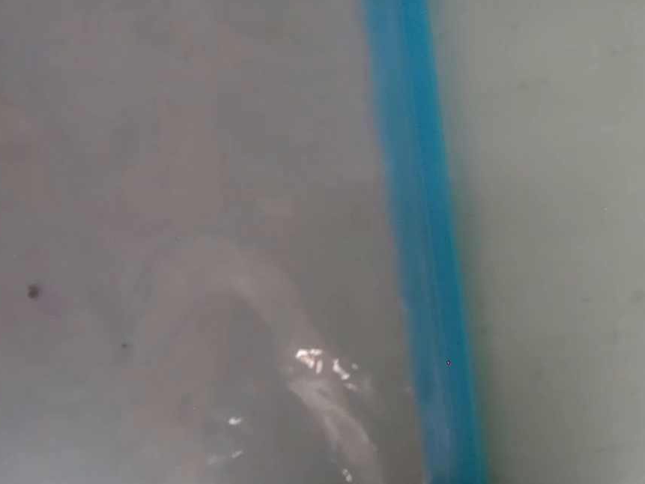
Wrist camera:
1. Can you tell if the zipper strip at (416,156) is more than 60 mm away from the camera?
Yes.
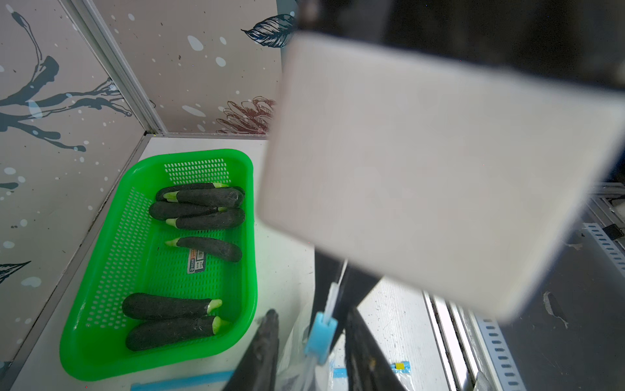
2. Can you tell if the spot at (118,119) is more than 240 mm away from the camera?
Yes.
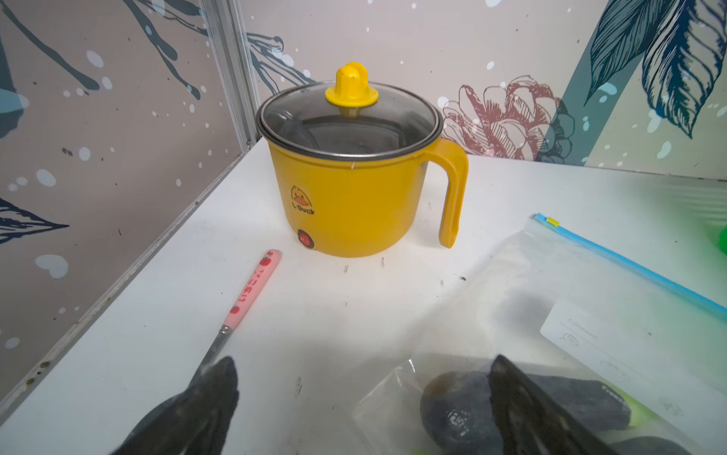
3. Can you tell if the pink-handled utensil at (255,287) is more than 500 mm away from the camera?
No.
